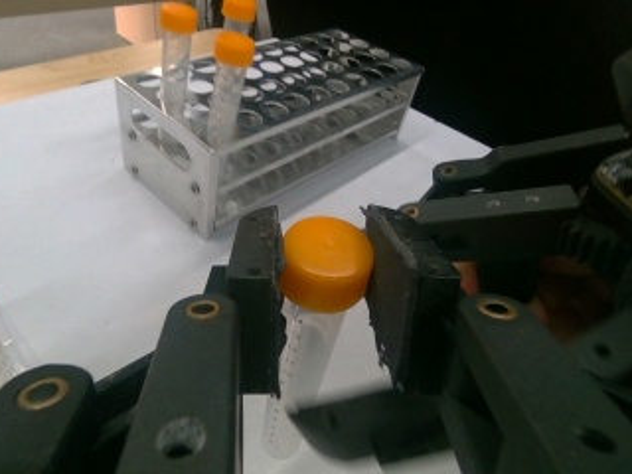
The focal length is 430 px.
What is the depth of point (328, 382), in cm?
23.1
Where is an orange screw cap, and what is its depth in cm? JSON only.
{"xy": [234, 44], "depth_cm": 21.8}
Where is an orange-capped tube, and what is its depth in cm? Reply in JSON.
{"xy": [328, 253], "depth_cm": 9.5}
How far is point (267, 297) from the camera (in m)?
0.076
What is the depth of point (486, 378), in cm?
6.1
